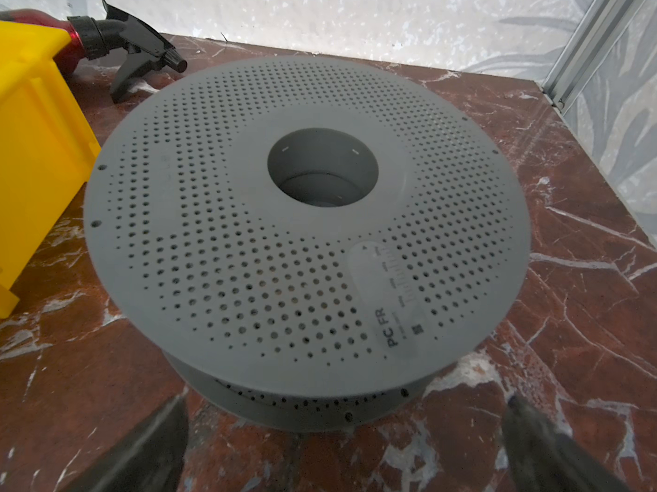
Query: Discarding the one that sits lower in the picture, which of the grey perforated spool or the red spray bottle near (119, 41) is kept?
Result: the red spray bottle
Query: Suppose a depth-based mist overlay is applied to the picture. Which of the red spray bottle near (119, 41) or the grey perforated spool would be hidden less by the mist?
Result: the grey perforated spool
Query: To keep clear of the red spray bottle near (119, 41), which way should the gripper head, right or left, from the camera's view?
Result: right
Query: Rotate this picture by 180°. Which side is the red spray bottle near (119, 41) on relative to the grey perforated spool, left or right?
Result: right
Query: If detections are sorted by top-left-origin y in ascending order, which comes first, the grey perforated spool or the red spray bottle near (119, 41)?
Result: the red spray bottle
